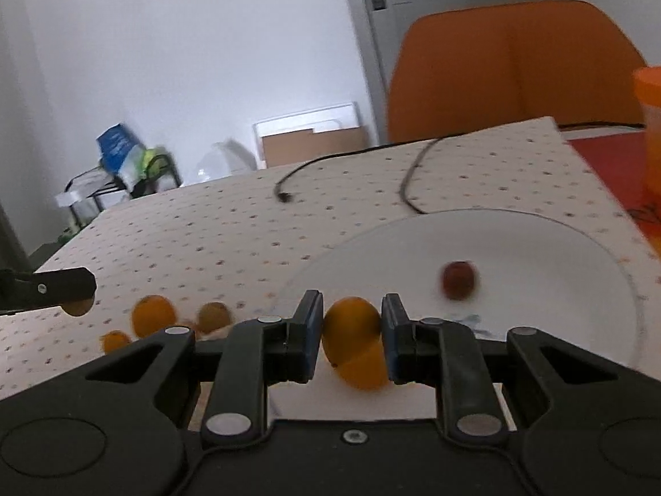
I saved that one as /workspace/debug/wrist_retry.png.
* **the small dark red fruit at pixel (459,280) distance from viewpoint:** 266 millimeters
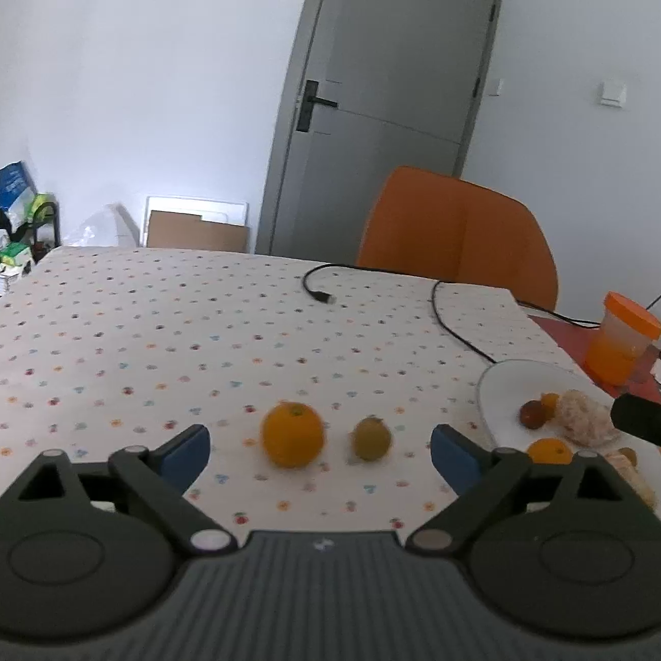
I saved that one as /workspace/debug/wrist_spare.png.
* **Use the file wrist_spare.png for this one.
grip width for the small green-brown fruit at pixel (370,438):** 28 millimeters
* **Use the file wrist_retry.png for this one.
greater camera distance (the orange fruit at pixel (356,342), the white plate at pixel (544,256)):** The white plate
